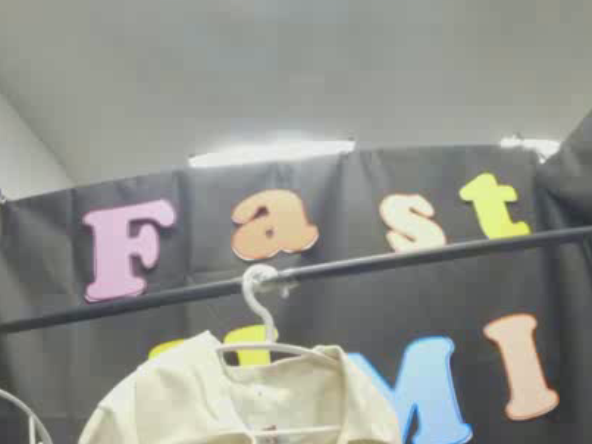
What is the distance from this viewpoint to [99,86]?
98.01 inches

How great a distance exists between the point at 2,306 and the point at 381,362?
109.6 cm

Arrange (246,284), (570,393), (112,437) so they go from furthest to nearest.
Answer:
(570,393)
(246,284)
(112,437)

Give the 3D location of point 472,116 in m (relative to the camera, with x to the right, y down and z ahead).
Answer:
(1.203, -0.839, 2.966)

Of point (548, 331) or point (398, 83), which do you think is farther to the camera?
point (398, 83)

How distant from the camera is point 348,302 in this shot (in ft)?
3.934

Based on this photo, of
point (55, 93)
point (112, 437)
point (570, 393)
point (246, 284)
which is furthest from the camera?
point (55, 93)

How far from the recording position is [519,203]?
1.304 m

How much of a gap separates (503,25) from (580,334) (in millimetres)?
2133

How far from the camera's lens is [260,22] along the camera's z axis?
231.5 centimetres

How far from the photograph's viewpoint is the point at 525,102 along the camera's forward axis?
110.93 inches

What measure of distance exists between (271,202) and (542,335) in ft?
2.905

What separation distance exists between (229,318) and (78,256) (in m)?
0.551

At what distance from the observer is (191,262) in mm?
1341

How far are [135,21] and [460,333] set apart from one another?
7.152ft

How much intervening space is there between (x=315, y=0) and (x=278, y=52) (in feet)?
1.376

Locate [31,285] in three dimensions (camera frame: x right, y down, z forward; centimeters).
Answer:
(-82.3, 20.3, 129.0)

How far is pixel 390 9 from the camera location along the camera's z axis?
2294 millimetres

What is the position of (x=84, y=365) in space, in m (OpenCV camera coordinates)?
(-0.553, 0.420, 1.088)

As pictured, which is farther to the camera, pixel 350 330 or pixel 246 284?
pixel 350 330

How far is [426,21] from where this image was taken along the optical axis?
2.354 meters

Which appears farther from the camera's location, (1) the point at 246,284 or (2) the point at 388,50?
(2) the point at 388,50

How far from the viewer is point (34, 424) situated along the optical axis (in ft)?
1.915
